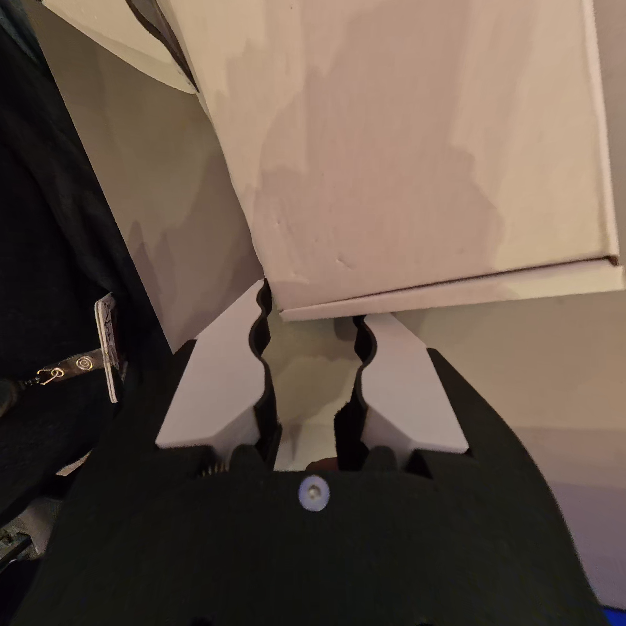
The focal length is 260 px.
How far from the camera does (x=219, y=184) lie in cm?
16.7

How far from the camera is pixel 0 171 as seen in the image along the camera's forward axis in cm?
18.8

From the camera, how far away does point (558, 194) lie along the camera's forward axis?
0.062 m

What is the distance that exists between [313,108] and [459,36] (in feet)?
0.131

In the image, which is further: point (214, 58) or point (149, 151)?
point (149, 151)

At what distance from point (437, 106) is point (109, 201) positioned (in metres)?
0.228

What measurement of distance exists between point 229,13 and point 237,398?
123 millimetres

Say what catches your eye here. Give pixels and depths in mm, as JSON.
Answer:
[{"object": "strap", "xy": [83, 363], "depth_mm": 166}]

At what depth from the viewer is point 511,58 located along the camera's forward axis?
61mm

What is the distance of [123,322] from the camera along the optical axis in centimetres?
22.7

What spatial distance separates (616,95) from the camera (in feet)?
0.334

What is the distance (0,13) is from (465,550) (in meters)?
0.387

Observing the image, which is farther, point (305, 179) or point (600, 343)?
point (600, 343)

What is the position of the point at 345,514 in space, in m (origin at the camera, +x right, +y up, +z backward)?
(0.006, -0.036, -0.047)

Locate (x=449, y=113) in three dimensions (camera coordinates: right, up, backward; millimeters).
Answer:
(36, 54, -70)

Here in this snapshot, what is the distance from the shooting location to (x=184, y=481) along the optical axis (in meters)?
0.055

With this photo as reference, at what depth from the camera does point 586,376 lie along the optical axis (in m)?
0.130

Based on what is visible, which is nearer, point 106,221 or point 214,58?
point 214,58
